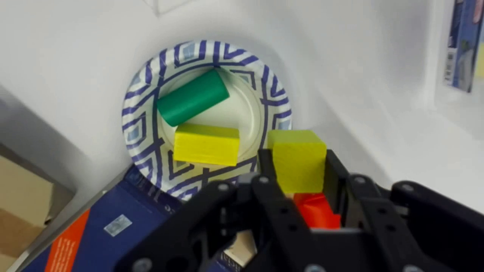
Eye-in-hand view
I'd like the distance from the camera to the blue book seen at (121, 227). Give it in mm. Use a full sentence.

The depth of the blue book seen at (121, 227) is 254 millimeters.

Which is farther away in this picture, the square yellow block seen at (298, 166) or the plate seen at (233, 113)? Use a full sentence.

Comparing the plate seen at (233, 113) and the square yellow block seen at (298, 166), the more distant object is the plate.

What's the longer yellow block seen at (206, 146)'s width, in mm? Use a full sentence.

In reality, the longer yellow block seen at (206, 146) is 38 millimeters wide.

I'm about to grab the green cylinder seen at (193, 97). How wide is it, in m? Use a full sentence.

The width across the green cylinder seen at (193, 97) works out to 0.029 meters.

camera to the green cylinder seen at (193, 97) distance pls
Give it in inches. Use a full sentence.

From the viewpoint of this photo, the green cylinder seen at (193, 97) is 9.8 inches away.

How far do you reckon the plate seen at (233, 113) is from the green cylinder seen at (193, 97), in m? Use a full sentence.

The Euclidean distance from the plate seen at (233, 113) to the green cylinder seen at (193, 97) measures 0.049 meters.

